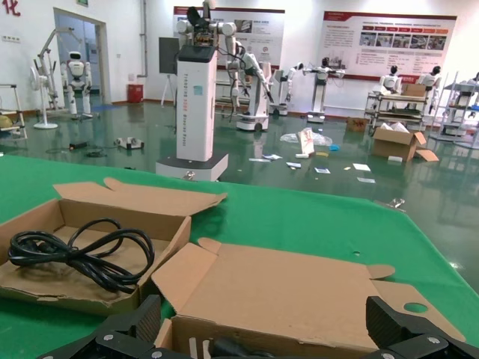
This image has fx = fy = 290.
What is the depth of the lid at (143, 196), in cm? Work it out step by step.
Actual size ≈ 30.6 cm
Edge pixels: (55, 185), (211, 206)
Size in the image = √((211 - 55)² + (206 - 185)²) = 157 px
Distance from the camera = focal length · actual size / size in the image = 290 · 30.6 / 157 = 56.5 cm
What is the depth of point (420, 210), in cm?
278.6
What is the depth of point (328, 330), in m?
0.300
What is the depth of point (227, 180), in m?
3.130
